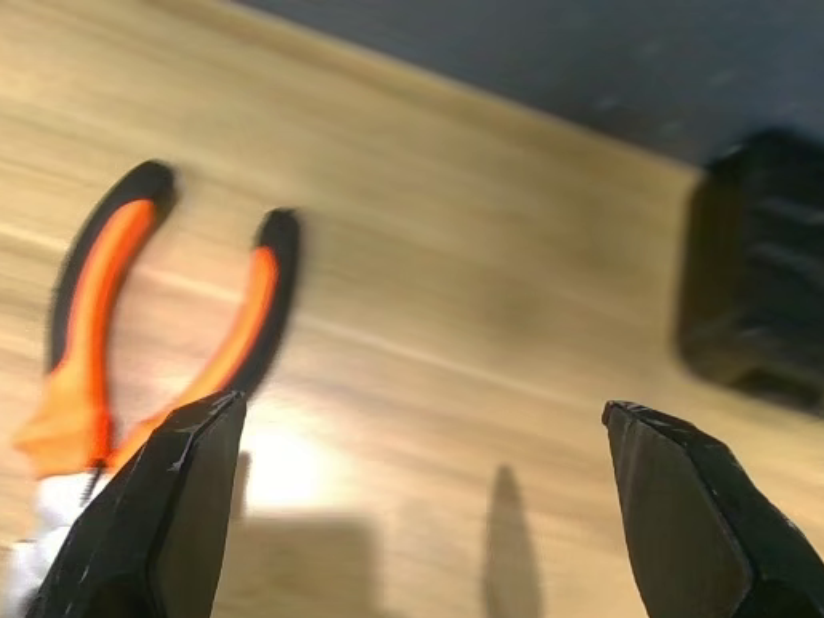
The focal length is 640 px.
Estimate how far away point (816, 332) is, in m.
0.179
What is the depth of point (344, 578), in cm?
17.1
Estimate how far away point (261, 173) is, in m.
0.200
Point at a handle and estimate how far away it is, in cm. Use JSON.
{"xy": [66, 439], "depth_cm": 15.9}
